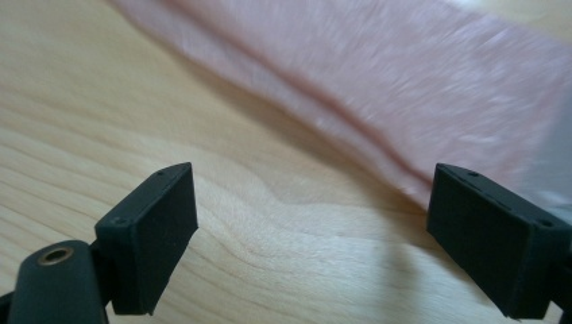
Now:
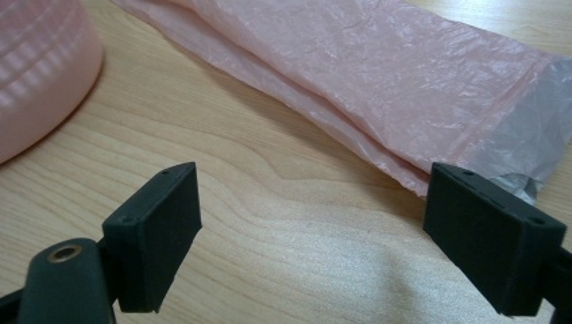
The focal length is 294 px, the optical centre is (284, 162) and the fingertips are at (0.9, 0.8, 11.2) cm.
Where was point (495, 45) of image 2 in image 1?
[522, 39]
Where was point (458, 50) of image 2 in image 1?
[480, 45]
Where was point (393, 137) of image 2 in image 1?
[417, 153]
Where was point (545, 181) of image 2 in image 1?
out of view
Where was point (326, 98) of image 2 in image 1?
[336, 105]
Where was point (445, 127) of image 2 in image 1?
[479, 141]
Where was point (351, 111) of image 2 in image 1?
[367, 122]
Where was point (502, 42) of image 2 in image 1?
[529, 36]
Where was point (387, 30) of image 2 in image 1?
[397, 23]
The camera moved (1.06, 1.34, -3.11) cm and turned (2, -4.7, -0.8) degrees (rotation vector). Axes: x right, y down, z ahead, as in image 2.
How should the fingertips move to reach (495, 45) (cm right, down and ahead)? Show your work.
In image 1: (522, 39)
Lens distortion: small
With the camera's turn undone = (522, 39) rotated by (-2, 4.7, 0.8) degrees = (563, 46)
Parallax in x = 563 - 495 = 68 px
Pixels from centre = 563 - 284 = 279 px
Depth = (focal length * move right - pixels from centre * move ahead) / parallax = (294 * 1.06 - 279 * (-3.11)) / 68 = (311.64 - (-867.69)) / 68 = 1179.33 / 68 = 17.3 cm
Right of the camera: about 12.6 cm
Down from the camera: about -7.0 cm
Offset = (right, down, depth) - fingertips = (12.6, -7.0, 17.3) - (0.9, 0.8, 11.2) = (11.7, -7.8, 6.1) cm
Between the fingers? no
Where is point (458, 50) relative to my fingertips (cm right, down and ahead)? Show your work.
In image 1: (480, 45)
Lens distortion: small
With the camera's turn undone = (480, 45) rotated by (-2, 4.7, 0.8) degrees = (516, 53)
Parallax in x = 516 - 458 = 58 px
Pixels from centre = 516 - 284 = 232 px
Depth = (focal length * move right - pixels from centre * move ahead) / parallax = (294 * 1.06 - 232 * (-3.11)) / 58 = (311.64 - (-721.52)) / 58 = 1033.16 / 58 = 17.8 cm
Right of the camera = (x - centre x) * depth / focal length = (458 - 284) * 17.8 / 294 = 10.5 cm
Down from the camera = (y - centre y) * depth / focal length = (50 - 162) * 17.8 / 294 = -6.8 cm
Offset = (right, down, depth) - fingertips = (10.5, -6.8, 17.8) - (0.9, 0.8, 11.2) = (9.6, -7.6, 6.6) cm
Between the fingers? no
